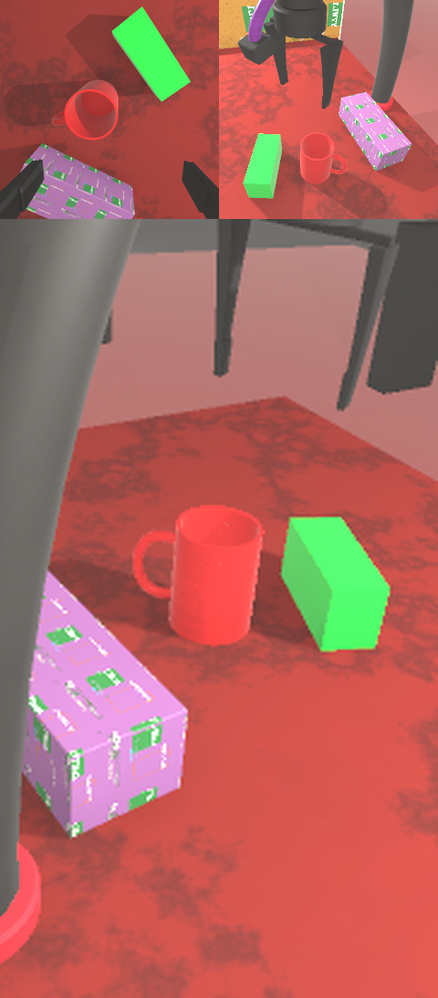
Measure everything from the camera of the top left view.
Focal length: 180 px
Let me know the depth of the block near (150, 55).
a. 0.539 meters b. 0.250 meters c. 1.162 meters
b.

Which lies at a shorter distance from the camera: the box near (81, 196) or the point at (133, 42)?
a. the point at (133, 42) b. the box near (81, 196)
a.

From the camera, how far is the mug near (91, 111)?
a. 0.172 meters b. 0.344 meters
b.

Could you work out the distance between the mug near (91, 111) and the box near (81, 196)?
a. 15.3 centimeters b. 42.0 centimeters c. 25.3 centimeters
a.

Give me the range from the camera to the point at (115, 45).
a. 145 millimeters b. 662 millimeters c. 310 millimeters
c.

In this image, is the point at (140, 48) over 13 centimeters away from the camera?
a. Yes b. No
a.

